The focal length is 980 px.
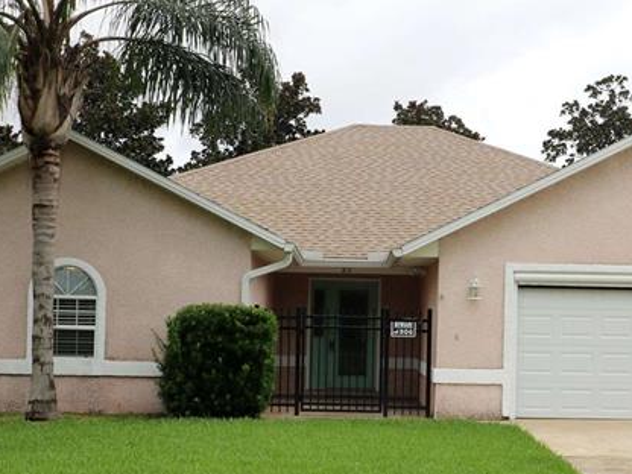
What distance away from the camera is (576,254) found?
1459 cm

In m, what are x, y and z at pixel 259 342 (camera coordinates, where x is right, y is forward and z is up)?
(-0.80, 13.90, -1.50)

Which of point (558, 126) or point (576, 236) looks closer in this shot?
point (576, 236)

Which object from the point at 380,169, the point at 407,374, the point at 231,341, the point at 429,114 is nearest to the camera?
the point at 231,341

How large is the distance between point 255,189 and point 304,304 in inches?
109

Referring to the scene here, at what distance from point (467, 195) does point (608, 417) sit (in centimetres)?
630

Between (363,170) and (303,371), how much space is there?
5.70 meters

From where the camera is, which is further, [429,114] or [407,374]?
[429,114]

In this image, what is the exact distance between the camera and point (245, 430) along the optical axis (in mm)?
12107

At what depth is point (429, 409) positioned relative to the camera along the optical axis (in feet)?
48.9

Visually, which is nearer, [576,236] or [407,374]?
[576,236]

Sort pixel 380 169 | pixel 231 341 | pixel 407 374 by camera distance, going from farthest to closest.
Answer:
1. pixel 380 169
2. pixel 407 374
3. pixel 231 341

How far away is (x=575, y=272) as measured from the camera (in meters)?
14.6

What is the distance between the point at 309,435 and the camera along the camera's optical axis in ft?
38.7

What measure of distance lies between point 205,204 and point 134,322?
6.92 ft

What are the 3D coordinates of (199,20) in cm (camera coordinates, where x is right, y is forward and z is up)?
(-158, 1398, 296)

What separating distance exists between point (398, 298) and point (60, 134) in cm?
708

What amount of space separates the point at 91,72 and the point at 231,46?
2223mm

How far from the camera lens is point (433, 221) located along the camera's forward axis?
59.0 feet

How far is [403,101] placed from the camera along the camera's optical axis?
44.0 meters

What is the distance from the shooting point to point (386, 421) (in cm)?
1360

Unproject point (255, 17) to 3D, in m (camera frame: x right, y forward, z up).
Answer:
(-0.83, 14.39, 3.10)

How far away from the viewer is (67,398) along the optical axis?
1496 cm
